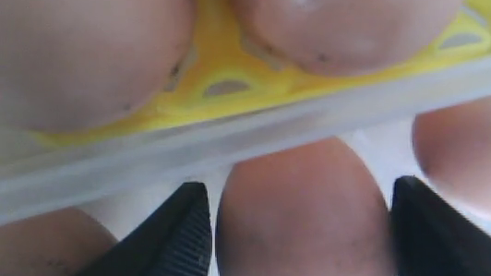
| TCP vertical move in camera frame for the yellow tray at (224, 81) | up |
| the yellow tray lateral side relative to the gripper | left |
